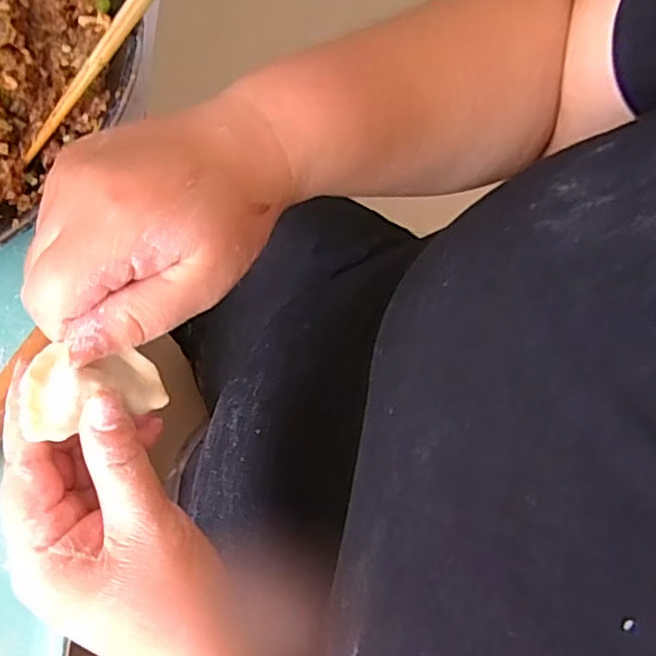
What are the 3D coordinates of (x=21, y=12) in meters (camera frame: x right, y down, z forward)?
(-0.205, -0.207, 0.385)

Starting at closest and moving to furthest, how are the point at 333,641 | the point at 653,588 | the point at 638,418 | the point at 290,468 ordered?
the point at 653,588
the point at 638,418
the point at 333,641
the point at 290,468

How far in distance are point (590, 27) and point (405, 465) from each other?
0.691 feet

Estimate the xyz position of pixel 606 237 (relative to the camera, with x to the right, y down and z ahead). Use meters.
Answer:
(0.076, -0.024, 0.203)

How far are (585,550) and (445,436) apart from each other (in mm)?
49

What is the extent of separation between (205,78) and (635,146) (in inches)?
77.11

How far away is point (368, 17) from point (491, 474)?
6.731 feet

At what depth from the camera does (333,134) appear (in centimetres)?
23.8

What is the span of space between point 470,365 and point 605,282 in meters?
0.042

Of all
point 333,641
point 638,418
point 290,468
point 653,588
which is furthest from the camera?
point 290,468

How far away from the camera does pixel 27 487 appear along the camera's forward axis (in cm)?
17.6

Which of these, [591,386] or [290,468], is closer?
[591,386]

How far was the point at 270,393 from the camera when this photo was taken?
332 millimetres

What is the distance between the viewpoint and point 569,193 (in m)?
0.223

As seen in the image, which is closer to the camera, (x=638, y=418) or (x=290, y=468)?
(x=638, y=418)

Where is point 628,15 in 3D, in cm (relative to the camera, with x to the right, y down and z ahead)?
(11.1, -11.9, 28.7)

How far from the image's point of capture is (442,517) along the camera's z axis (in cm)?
19.0

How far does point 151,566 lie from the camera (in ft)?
0.588

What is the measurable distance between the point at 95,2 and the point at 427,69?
25.4 centimetres

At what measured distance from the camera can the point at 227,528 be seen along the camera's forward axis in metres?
0.306

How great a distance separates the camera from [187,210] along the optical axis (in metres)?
0.190

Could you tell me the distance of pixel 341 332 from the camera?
352 mm
